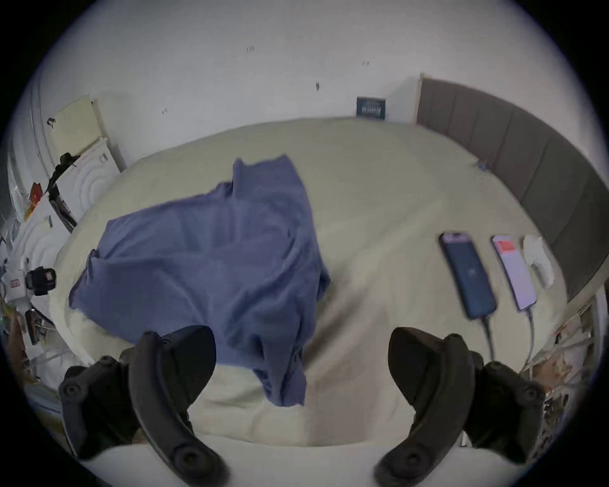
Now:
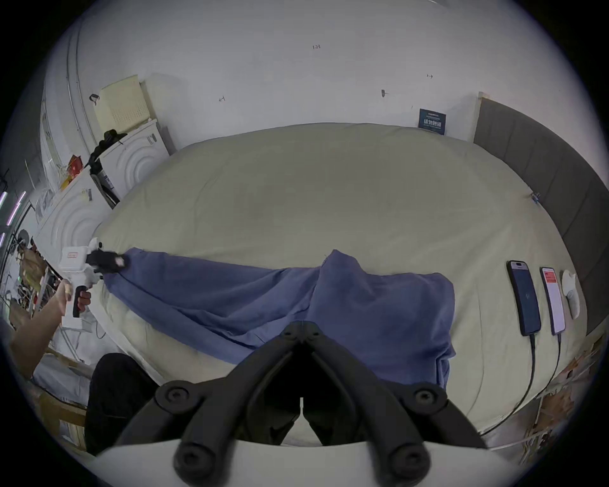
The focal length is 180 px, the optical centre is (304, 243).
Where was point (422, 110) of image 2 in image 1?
[359, 99]
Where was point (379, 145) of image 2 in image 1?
[304, 136]
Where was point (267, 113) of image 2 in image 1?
[206, 121]
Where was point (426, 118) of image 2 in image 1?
[364, 105]
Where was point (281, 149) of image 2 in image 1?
[209, 155]
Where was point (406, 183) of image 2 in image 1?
[318, 168]
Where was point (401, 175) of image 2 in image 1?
[315, 161]
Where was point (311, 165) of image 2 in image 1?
[228, 167]
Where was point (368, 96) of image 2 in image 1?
[303, 92]
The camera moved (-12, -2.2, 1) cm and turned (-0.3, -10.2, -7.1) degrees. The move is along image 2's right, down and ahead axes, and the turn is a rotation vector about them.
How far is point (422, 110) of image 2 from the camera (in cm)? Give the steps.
In image 1: (359, 99)
Lens distortion: too large to triangulate
Depth by eye ≈ 68.6 cm
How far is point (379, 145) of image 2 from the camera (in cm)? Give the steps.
In image 1: (304, 136)
Lens distortion: too large to triangulate
Depth by eye ≈ 53.7 cm
